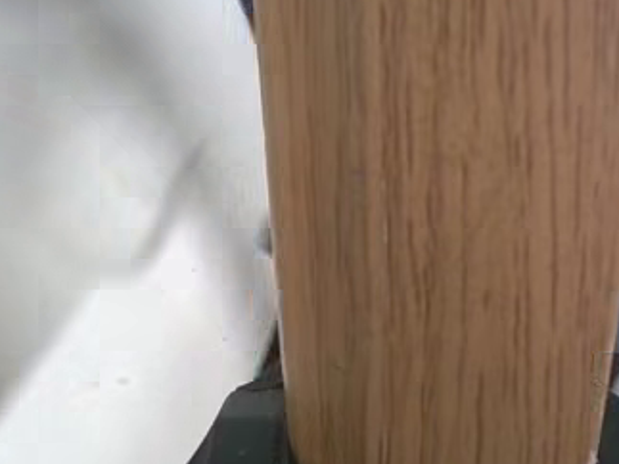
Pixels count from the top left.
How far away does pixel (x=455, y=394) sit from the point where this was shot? Around 6.2 centimetres.
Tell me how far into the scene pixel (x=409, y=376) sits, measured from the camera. Around 6.2 centimetres.
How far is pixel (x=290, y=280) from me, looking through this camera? Around 6.4 centimetres.
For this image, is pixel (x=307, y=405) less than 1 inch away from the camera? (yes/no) No.
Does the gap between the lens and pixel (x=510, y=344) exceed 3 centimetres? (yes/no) Yes.
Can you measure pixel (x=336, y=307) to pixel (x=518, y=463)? Around 2.1 centimetres.
